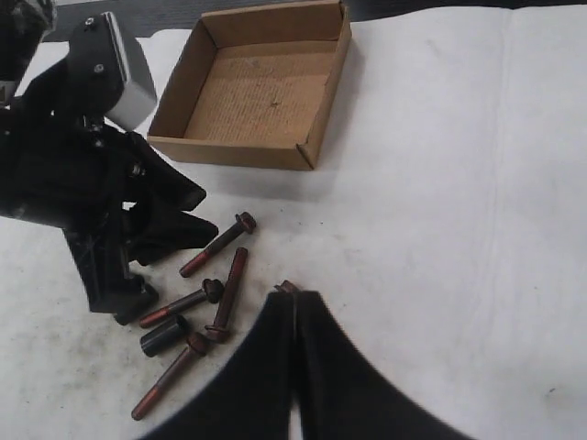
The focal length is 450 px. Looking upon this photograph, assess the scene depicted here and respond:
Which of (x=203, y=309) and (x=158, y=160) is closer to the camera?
(x=158, y=160)

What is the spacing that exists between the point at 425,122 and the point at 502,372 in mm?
192

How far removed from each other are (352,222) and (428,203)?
5.8 cm

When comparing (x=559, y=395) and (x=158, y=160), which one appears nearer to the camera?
(x=559, y=395)

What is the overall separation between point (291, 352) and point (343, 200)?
0.896 ft

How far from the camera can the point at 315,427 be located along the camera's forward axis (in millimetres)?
66

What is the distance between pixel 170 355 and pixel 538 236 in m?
0.28

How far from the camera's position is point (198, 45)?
464 millimetres

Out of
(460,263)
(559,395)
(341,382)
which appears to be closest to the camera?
(341,382)

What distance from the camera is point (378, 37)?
0.42 meters

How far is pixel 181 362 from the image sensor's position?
0.34 metres

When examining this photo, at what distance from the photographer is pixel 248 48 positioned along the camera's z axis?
1.549 feet

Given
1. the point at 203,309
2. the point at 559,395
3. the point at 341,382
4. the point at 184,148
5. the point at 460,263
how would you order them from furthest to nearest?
the point at 184,148 → the point at 203,309 → the point at 460,263 → the point at 559,395 → the point at 341,382

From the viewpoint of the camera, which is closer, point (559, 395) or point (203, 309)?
point (559, 395)

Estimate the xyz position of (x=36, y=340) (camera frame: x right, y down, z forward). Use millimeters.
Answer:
(-228, 124, 400)

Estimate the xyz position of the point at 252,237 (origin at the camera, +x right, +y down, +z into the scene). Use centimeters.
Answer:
(-3.5, 3.2, 37.3)

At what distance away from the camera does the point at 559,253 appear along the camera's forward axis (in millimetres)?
290

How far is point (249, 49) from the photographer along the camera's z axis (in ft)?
1.54

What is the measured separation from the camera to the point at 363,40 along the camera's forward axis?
427 millimetres

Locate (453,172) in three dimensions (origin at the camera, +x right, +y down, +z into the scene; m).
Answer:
(0.119, -0.020, 0.339)

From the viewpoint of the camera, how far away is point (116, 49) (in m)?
0.21

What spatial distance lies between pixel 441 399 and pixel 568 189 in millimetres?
163

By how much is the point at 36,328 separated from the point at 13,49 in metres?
0.29
